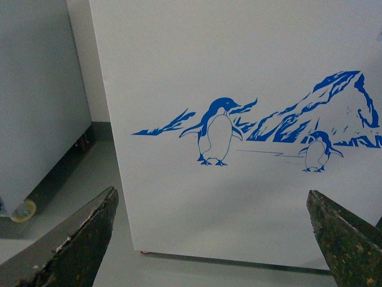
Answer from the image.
Relative to the camera, is the spot at (170, 147) nearer than the spot at (370, 257)?
[A] Yes
[B] No
=> B
farther from camera: the spot at (227, 185) than the spot at (152, 113)?
[A] No
[B] Yes
=> B
Check if the spot at (371, 235) is closer to camera than the spot at (232, 127).
[A] No
[B] Yes
=> B
Estimate the true distance between the spot at (232, 127) and the spot at (219, 168).
[A] 1.8 centimeters
[B] 5.0 centimeters
[C] 3.0 centimeters
[D] 8.4 centimeters
=> D
Checking: how far is the spot at (219, 168) from my camera right now?
[A] 42.7 centimeters
[B] 87.2 centimeters
[C] 20.9 centimeters
=> A
How far is the spot at (227, 185) away from the spot at (152, 113)?
[A] 19.0 centimeters
[B] 39.2 centimeters
[C] 27.3 centimeters
=> A
